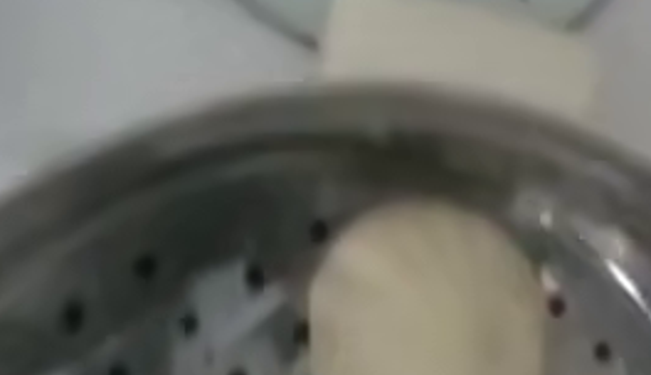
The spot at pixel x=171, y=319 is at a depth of 0.258 metres.
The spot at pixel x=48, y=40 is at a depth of 0.416 metres.
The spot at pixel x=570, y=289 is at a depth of 0.261 metres.
